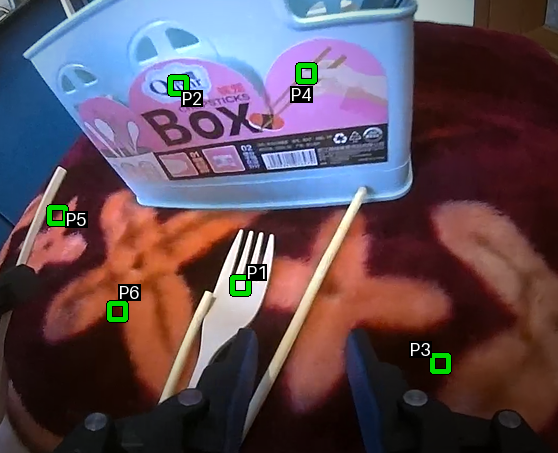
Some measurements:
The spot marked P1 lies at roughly 150 mm from the camera.
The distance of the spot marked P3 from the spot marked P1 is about 96 mm.
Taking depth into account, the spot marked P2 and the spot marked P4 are 53 mm apart.
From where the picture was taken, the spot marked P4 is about 116 mm away.
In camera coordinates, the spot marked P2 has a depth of 124 mm.
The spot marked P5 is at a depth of 246 mm.
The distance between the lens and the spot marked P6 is 164 mm.
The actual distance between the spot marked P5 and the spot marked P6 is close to 150 mm.
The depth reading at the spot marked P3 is 108 mm.
